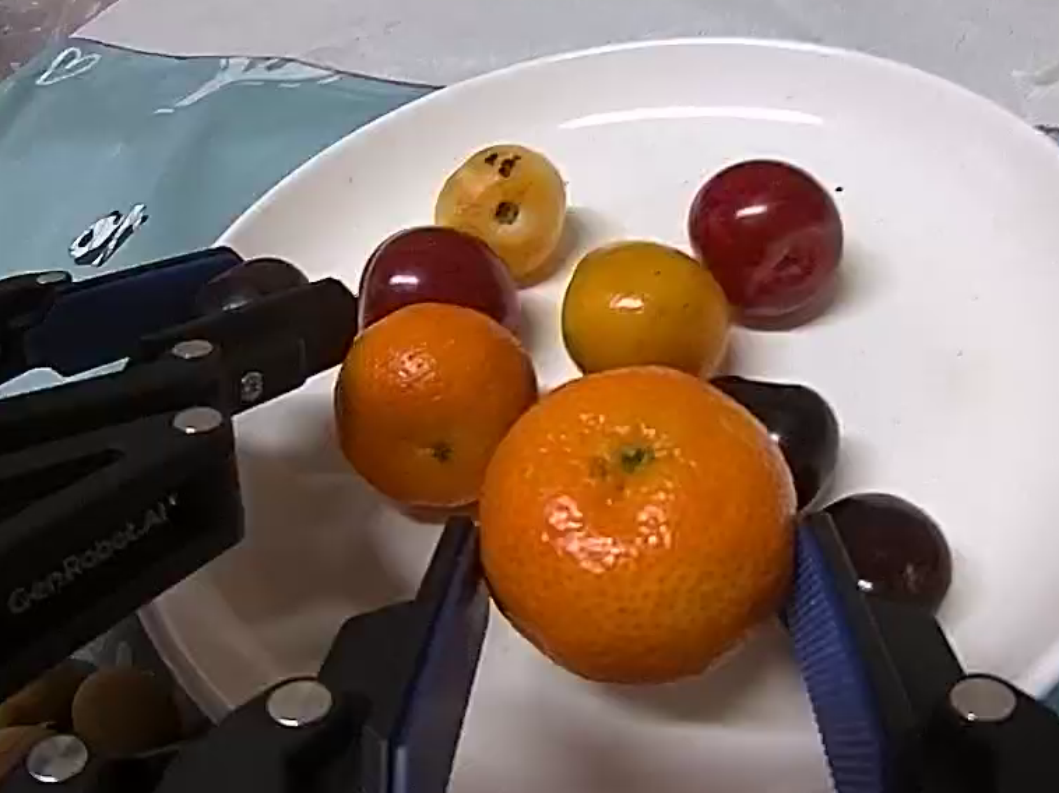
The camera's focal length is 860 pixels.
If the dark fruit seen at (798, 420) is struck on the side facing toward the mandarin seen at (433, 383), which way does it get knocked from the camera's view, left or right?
Right.
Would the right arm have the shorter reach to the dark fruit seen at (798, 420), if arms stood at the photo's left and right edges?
Yes.
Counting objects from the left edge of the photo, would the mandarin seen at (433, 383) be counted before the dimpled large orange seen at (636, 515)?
Yes.
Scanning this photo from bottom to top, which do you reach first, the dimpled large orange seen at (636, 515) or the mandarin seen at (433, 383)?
The dimpled large orange.
